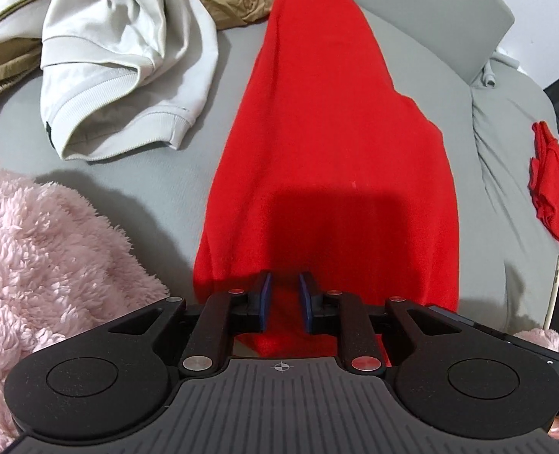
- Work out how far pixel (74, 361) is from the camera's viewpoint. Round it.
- 0.05 meters.
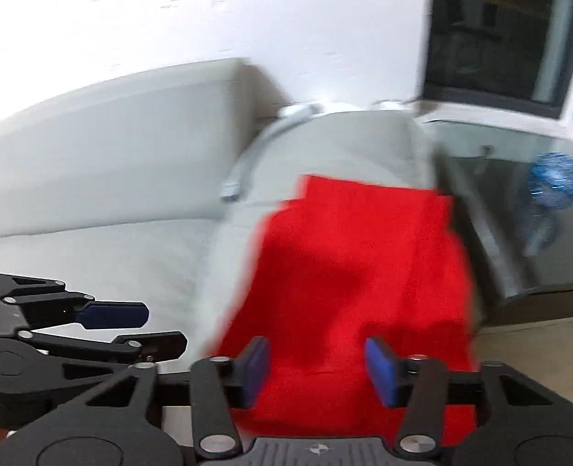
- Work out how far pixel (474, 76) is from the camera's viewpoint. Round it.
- 0.69 meters.
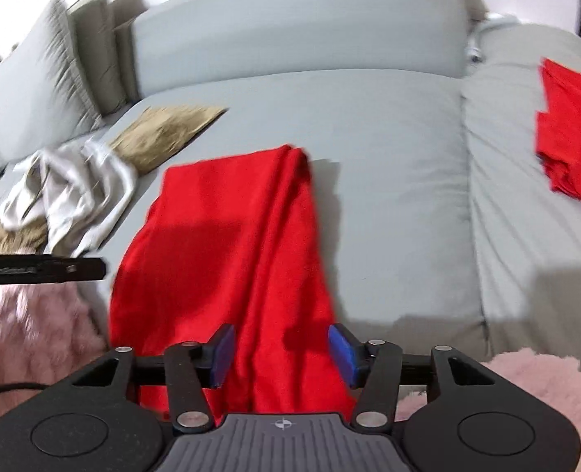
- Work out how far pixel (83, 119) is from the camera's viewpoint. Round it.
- 0.69 meters.
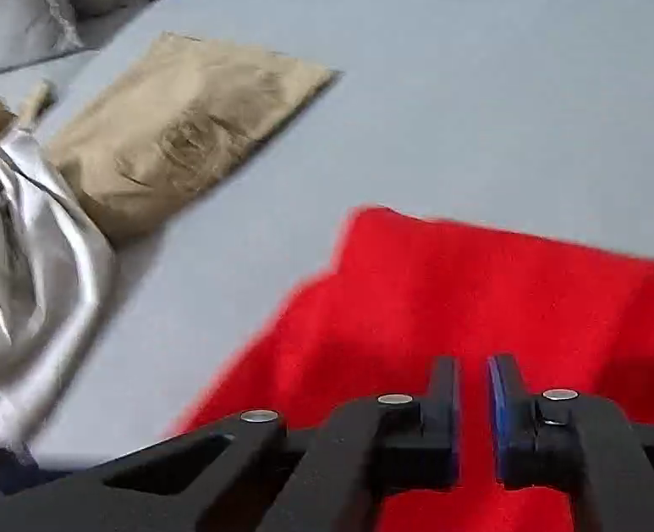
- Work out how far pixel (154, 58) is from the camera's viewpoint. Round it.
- 0.57 meters.
